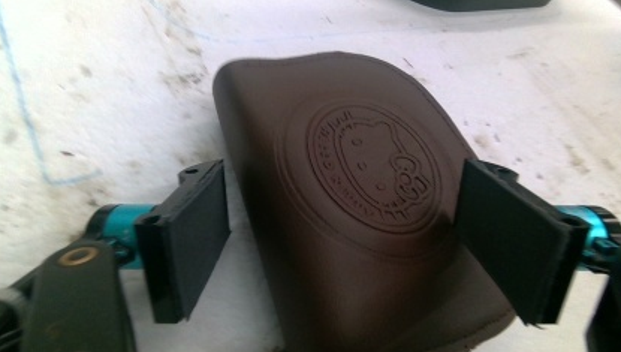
Tell me which of the point at (x=605, y=193) and the point at (x=552, y=94) sits nearer to the lens.
Answer:
point at (x=605, y=193)
Find the depth of the point at (x=83, y=20). [inches] Roughly is fine. Just the number.
Answer:
5
At what distance from the camera does the point at (x=490, y=126) appear in inches? Roughly is fine. Just the number.
Answer:
7
What's the range from the camera to the point at (x=48, y=197) in inches? Roughly is fine. Just the number.
Answer:
4
